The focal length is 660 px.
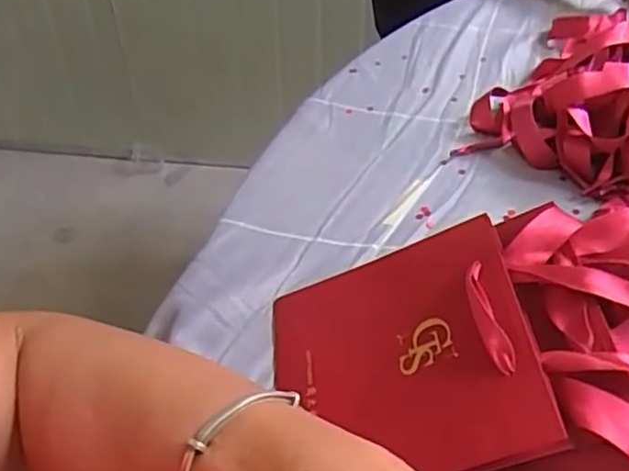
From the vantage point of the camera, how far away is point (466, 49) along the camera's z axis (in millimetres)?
654

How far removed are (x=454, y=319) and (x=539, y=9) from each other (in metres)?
0.541

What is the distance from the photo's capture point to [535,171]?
504 mm

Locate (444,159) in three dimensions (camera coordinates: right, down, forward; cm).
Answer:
(10.3, -6.0, 51.7)

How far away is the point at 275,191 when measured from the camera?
487mm

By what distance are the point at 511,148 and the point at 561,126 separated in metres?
0.048

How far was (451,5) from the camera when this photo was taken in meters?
0.731

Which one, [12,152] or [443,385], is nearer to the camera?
[443,385]

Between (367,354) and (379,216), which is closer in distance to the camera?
(367,354)

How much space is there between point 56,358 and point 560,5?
66.9cm

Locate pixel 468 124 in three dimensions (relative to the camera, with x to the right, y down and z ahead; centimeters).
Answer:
(12.9, -9.3, 55.0)

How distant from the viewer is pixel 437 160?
0.516m

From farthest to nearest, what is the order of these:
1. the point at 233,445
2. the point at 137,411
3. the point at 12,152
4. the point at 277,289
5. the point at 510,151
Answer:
the point at 12,152
the point at 510,151
the point at 277,289
the point at 137,411
the point at 233,445

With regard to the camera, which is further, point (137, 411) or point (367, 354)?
point (367, 354)

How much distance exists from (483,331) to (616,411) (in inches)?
2.59

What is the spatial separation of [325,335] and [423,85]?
0.314 meters

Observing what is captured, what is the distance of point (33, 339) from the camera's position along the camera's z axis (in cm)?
32.2

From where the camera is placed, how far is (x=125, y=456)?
269 mm

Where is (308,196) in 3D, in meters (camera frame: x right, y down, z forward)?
(-0.004, -0.028, 0.482)

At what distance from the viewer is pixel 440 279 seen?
1.134 feet

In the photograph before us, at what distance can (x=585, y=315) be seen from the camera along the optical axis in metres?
0.310

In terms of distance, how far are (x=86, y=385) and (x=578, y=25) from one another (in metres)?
0.556

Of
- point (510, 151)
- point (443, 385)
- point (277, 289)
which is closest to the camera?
point (443, 385)
